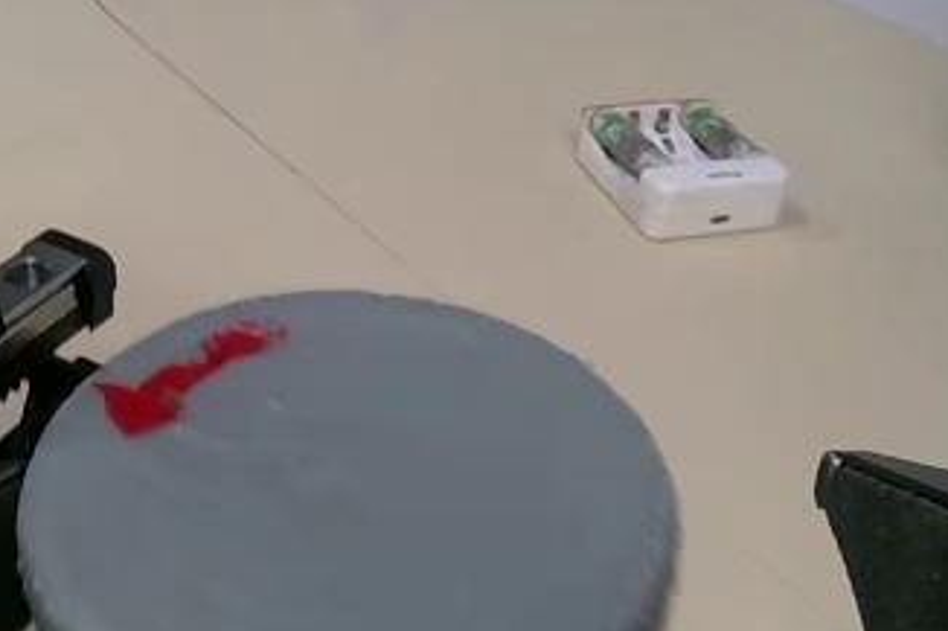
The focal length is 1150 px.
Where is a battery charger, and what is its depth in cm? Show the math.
Location: (679, 167)
Opposite edges: (589, 177), (777, 160)
Size in the image = √((777 − 589)² + (177 − 160)²) = 189 px
Real size ≈ 7.6 cm
Depth = focal length × real size ÷ size in the image = 1150 × 7.6 ÷ 189 = 46.2 cm
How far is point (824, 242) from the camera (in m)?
0.470
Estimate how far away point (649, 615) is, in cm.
8.3
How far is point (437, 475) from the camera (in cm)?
8.3
